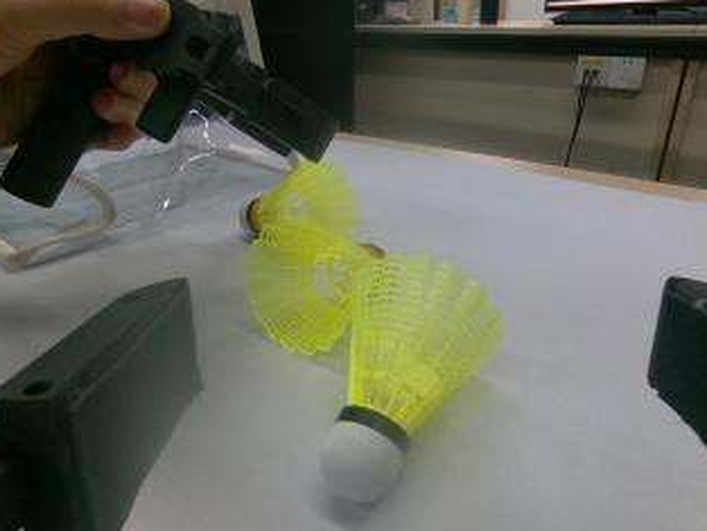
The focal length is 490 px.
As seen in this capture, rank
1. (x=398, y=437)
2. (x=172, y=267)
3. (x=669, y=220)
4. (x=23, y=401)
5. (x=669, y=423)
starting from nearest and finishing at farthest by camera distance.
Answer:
(x=23, y=401)
(x=398, y=437)
(x=669, y=423)
(x=172, y=267)
(x=669, y=220)

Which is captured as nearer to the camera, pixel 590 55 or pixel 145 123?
pixel 145 123

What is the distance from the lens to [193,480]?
172 millimetres

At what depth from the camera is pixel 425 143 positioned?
70.24 inches

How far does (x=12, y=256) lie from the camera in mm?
320

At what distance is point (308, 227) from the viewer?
0.246 meters

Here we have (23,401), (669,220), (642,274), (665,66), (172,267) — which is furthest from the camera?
(665,66)

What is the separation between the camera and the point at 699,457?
166 millimetres

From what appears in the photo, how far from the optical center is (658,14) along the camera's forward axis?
4.304 feet

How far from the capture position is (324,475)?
0.158 metres

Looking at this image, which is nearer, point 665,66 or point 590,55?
point 665,66

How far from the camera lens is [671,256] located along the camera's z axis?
294 mm

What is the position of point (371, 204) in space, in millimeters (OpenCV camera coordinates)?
(15, -49, 397)

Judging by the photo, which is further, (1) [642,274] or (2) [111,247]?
(2) [111,247]

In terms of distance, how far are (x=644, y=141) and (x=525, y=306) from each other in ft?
4.435

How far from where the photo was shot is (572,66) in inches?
54.15

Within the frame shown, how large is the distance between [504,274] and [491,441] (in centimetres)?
12.8

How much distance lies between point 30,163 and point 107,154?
0.309 m

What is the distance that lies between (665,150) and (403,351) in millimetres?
1453

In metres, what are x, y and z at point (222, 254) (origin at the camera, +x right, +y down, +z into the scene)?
(-0.086, -0.008, 0.329)

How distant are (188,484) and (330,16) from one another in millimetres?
1366

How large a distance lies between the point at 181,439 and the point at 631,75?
1.492m

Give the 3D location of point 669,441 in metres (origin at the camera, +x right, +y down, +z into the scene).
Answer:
(0.116, 0.065, 0.173)
